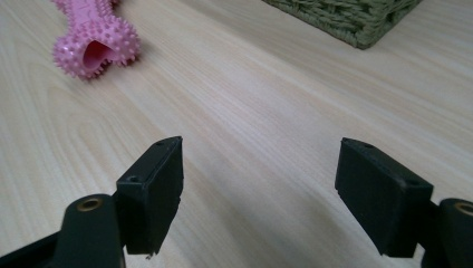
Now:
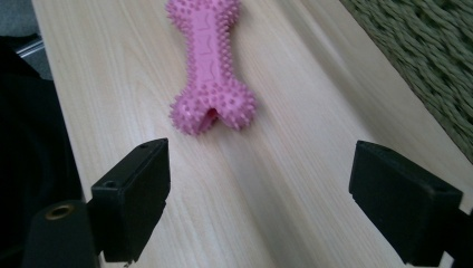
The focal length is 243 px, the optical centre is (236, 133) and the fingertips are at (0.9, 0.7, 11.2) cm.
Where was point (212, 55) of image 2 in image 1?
[89, 7]
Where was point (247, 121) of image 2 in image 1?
[132, 52]
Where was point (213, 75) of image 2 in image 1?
[90, 17]
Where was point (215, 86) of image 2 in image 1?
[93, 23]
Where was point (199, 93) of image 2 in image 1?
[77, 31]
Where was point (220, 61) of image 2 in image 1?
[96, 8]
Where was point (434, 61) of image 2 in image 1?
out of view
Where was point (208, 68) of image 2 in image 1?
[85, 14]
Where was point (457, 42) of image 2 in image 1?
out of view
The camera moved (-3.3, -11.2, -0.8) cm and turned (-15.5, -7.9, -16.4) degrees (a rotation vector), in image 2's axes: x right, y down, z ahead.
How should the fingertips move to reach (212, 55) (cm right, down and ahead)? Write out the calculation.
Match in image 1: (89, 7)
Lens distortion: small
With the camera's turn undone = (89, 7) rotated by (15.5, 7.9, 16.4) degrees = (161, -120)
Parallax in y = -120 − 55 = -175 px
Pixels from centre = -120 − 133 = -253 px
Depth = (focal length × move down − pixels from centre × move ahead) / parallax = (243 × (-11.2) − (-253) × (-0.8)) / (-175) = (-2721.6 − 202.4) / (-175) = -2924 / (-175) = 16.7 cm
Right of the camera = (x − centre x) × depth / focal length = (212 − 236) × 16.7 / 243 = -1.6 cm
Down from the camera = (y − centre y) × depth / focal length = (55 − 133) × 16.7 / 243 = -5.4 cm
From the fingertips = (right, down, depth) − fingertips = (-1.6, -5.4, 16.7) − (0.9, 0.7, 11.2) = (-2.5, -6.1, 5.5) cm
If I closed now, would that point be between the fingertips? no
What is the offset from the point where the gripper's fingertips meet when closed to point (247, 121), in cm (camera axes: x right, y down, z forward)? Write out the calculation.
Match in image 1: (132, 52)
Lens distortion: small
With the camera's turn undone = (132, 52) rotated by (15.5, 7.9, 16.4) degrees = (196, -50)
Parallax in y = -50 − 121 = -171 px
Pixels from centre = -50 − 133 = -183 px
Depth = (focal length × move down − pixels from centre × move ahead) / parallax = (243 × (-11.2) − (-183) × (-0.8)) / (-171) = (-2721.6 − 146.4) / (-171) = -2868 / (-171) = 16.8 cm
Right of the camera = (x − centre x) × depth / focal length = (247 − 236) × 16.8 / 243 = 0.8 cm
Down from the camera = (y − centre y) × depth / focal length = (121 − 133) × 16.8 / 243 = -0.8 cm
From the fingertips = (right, down, depth) − fingertips = (0.8, -0.8, 16.8) − (0.9, 0.7, 11.2) = (-0.1, -1.5, 5.6) cm
If I closed now, would that point be between the fingertips? no
